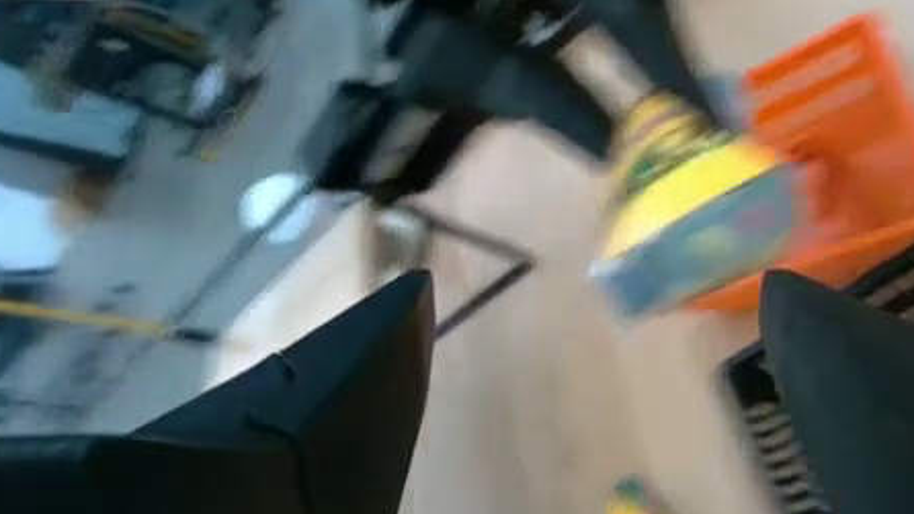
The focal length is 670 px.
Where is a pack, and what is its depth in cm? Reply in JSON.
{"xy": [695, 201], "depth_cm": 10.8}
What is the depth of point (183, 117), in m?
3.789
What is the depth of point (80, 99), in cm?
388.6
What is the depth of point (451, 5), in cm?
18.6
